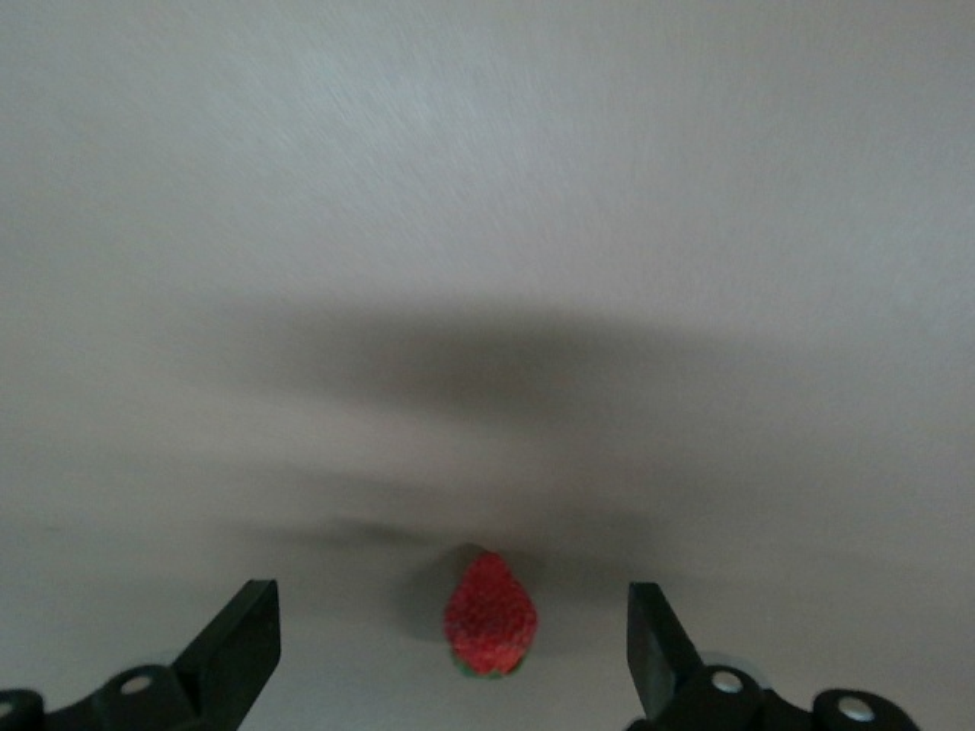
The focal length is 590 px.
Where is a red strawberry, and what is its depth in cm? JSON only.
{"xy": [489, 617], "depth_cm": 18.8}
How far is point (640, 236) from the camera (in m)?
0.18
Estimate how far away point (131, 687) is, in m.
0.10
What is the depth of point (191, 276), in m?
0.18
